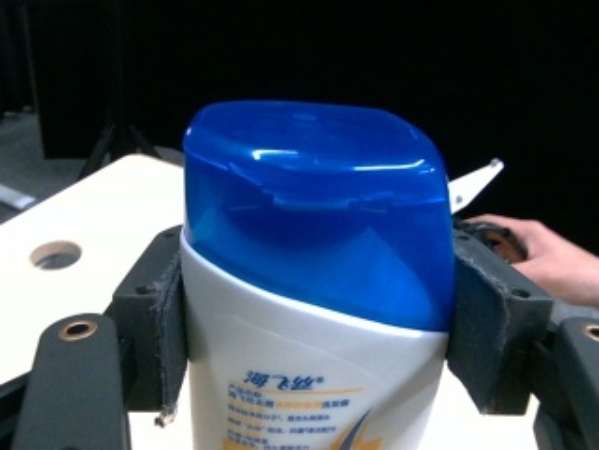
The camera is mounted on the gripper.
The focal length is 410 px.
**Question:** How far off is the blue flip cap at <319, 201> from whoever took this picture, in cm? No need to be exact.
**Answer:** 7 centimetres

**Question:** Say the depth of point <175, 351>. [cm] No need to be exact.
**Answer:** 8 centimetres

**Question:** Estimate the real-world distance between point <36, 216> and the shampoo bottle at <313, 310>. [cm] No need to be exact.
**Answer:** 49 centimetres

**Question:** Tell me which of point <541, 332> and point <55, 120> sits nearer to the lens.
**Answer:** point <541, 332>

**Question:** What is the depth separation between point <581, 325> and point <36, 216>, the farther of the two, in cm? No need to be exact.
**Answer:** 38 centimetres

